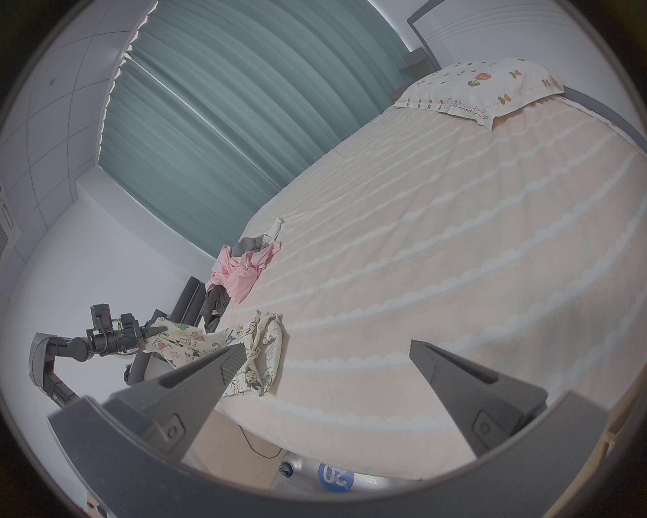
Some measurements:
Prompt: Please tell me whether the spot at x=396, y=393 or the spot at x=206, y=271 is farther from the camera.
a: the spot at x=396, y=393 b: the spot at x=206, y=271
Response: b: the spot at x=206, y=271

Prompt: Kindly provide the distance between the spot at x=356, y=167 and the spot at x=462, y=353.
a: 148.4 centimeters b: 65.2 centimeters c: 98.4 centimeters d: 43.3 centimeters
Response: b: 65.2 centimeters

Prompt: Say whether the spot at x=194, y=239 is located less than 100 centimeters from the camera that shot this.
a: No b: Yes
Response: a: No

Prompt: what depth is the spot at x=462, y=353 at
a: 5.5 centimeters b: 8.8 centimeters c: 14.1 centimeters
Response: c: 14.1 centimeters

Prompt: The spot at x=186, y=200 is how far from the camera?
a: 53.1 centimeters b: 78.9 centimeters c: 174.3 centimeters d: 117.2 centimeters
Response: c: 174.3 centimeters

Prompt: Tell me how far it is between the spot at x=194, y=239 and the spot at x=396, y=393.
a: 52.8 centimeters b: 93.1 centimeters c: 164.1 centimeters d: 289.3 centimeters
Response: d: 289.3 centimeters

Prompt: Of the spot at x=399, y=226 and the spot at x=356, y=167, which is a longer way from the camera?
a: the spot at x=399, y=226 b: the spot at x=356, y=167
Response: b: the spot at x=356, y=167

